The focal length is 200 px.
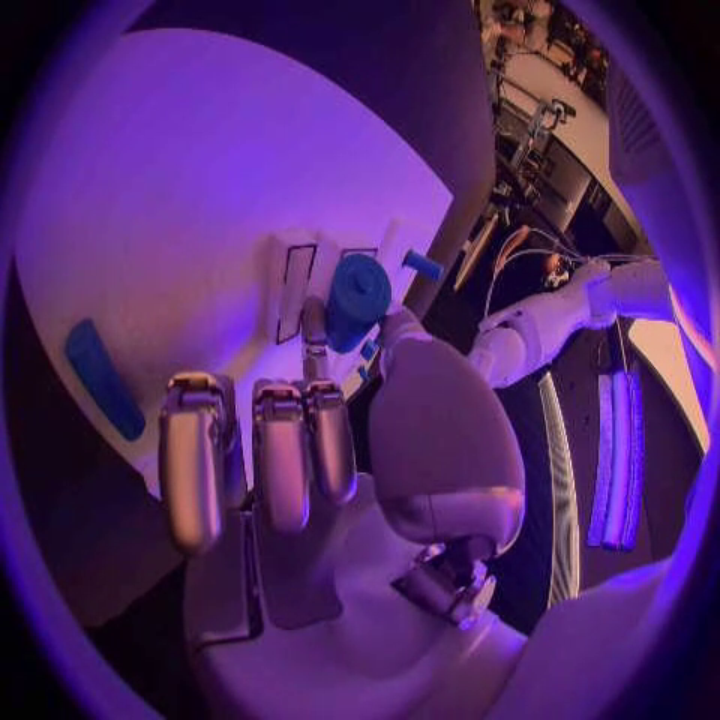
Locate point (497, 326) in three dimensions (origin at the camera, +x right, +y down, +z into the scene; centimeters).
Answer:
(27.8, -5.2, 33.3)

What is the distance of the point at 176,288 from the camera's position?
0.210 ft

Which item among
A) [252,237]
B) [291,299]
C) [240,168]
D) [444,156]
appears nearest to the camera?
[240,168]

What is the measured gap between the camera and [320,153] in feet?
0.261

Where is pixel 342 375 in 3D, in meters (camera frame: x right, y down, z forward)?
(-0.017, 0.020, 0.308)

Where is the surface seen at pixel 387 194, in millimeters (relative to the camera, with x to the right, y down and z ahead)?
(26, -104, 137)

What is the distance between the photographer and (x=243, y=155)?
5.6 centimetres

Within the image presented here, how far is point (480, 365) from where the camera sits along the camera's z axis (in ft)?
1.019

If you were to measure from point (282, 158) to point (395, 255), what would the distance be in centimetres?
15.7

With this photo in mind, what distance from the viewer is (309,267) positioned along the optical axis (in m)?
0.106

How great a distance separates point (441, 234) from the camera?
0.999ft

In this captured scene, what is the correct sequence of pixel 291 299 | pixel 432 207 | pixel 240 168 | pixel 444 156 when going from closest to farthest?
1. pixel 240 168
2. pixel 291 299
3. pixel 444 156
4. pixel 432 207

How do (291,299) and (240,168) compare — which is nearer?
(240,168)

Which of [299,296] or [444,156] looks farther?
[444,156]

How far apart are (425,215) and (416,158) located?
0.083m

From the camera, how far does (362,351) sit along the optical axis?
290 mm

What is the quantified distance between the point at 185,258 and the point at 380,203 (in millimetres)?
133

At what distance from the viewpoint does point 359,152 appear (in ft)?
0.310

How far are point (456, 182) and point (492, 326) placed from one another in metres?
0.226

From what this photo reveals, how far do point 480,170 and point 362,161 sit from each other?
348 mm

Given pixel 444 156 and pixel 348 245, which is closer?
pixel 348 245

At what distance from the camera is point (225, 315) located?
0.307ft

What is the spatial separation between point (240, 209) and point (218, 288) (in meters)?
0.032
